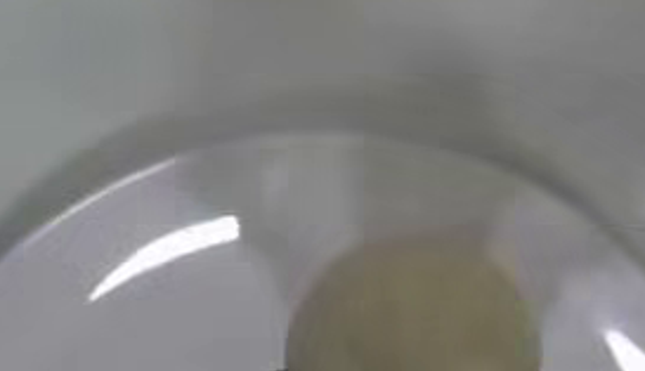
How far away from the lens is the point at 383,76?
305mm

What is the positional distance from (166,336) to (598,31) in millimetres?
206

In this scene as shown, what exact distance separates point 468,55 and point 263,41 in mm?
81

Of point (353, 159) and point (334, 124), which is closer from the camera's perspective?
point (353, 159)

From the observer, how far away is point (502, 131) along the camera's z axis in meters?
0.30

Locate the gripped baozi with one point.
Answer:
[412, 346]

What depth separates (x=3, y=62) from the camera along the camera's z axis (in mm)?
308

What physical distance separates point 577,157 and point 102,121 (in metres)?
0.18

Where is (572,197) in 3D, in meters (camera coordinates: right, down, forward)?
(0.099, 0.005, 0.298)

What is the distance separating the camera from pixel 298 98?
0.30m

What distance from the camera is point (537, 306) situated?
0.28 m

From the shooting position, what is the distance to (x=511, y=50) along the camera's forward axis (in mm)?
305

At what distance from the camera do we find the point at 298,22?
0.31 metres

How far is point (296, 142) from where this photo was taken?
0.27 meters

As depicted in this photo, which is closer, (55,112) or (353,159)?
(353,159)

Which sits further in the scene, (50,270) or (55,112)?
(55,112)

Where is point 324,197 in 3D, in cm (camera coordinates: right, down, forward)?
(0.1, 0.4, 27.9)

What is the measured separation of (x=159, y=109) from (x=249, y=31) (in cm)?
4.6
